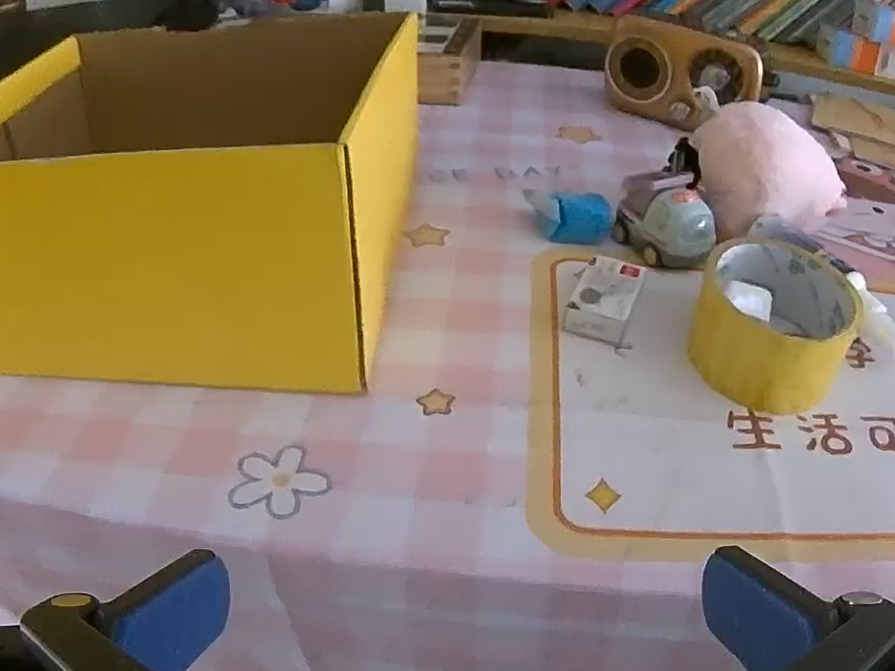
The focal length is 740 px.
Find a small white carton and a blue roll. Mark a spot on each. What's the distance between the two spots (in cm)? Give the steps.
Small white carton: at (604, 302), depth ~ 35.7 cm
Blue roll: at (572, 213), depth ~ 41.5 cm
Difference in the image plane ~ 5.8 cm
Depth difference = 41.5 - 35.7 = 5.8 cm
Distance = sqrt(difference in the image plane**2 + depth difference**2) = sqrt(5.8**2 + 5.8**2) = 8.2 cm
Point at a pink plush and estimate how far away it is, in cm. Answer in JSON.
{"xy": [766, 159], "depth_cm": 38.6}
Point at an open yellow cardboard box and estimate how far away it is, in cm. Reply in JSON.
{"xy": [152, 251], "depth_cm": 27.3}
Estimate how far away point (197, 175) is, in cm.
25.0
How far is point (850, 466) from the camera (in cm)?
29.8
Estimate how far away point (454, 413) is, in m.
0.317
